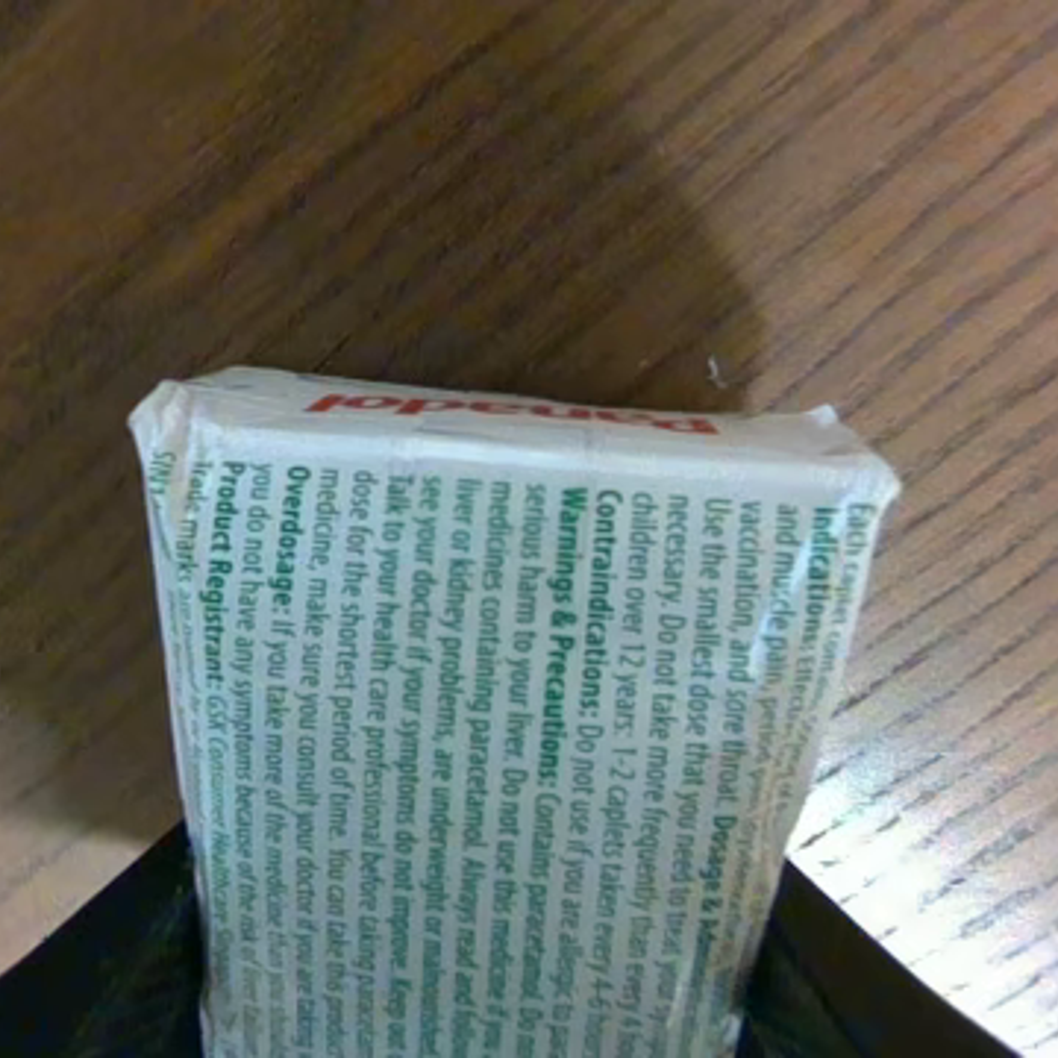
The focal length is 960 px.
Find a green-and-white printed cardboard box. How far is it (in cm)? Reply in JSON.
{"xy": [515, 677], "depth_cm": 6.4}
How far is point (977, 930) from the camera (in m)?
0.103
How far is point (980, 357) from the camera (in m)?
0.085
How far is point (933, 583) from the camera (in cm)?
9.1
